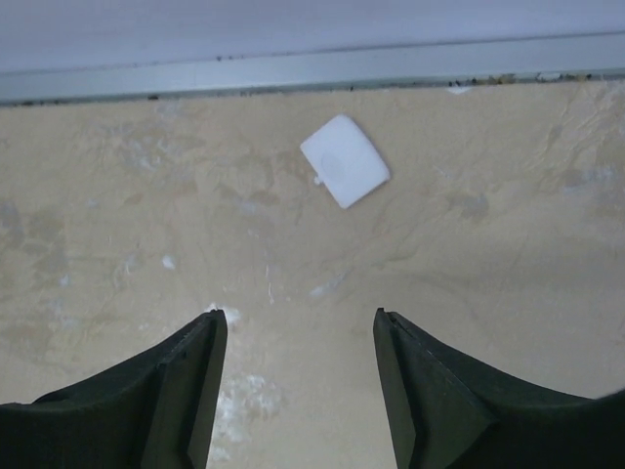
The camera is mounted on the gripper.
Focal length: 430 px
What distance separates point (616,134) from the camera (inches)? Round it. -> 9
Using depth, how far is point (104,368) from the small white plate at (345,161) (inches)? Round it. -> 8
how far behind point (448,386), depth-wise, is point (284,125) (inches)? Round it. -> 7
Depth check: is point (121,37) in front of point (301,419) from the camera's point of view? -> no
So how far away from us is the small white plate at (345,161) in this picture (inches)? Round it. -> 10
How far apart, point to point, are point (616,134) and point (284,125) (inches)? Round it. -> 7
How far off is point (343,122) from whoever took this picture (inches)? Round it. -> 10
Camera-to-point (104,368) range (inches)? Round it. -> 10
